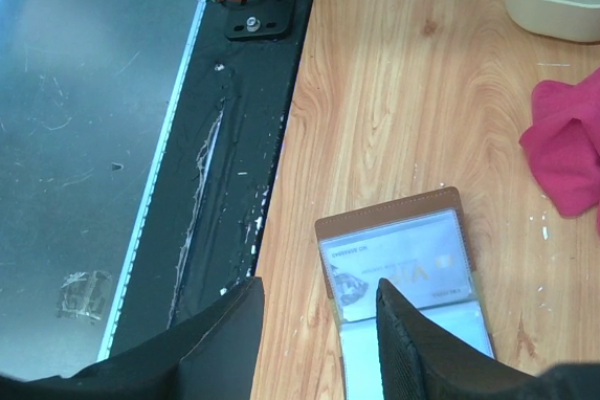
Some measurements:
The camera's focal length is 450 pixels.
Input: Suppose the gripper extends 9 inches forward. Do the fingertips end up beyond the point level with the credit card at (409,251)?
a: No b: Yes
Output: b: Yes
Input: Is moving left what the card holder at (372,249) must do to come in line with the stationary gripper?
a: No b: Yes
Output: b: Yes
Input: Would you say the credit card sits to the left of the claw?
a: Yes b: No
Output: b: No
